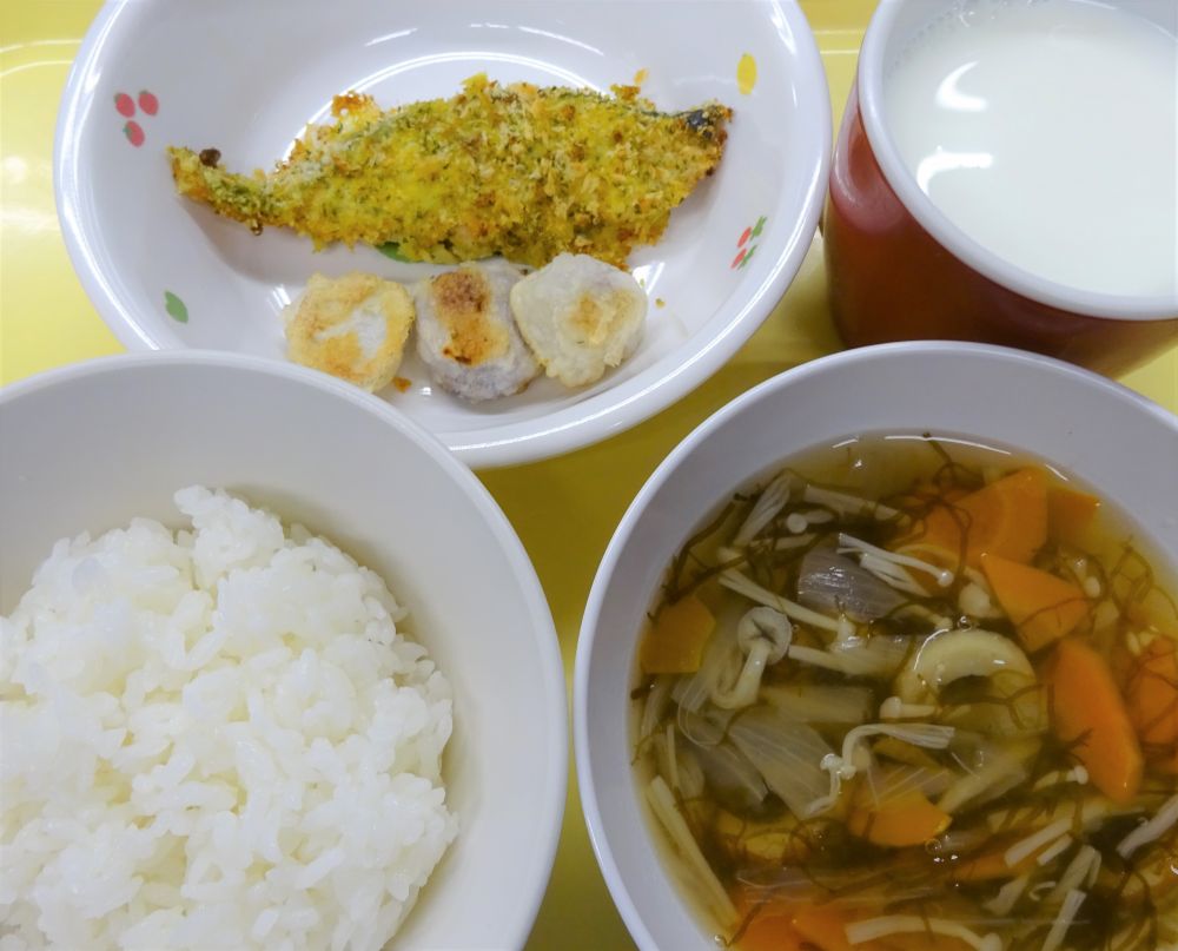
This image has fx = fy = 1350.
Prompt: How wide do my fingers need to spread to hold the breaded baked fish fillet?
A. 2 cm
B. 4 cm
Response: B

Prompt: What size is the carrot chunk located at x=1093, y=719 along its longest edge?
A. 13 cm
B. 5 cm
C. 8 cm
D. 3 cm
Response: D

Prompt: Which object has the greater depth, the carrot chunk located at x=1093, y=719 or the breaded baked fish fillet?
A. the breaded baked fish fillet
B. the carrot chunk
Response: A

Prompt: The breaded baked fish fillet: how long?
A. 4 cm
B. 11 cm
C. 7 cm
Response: B

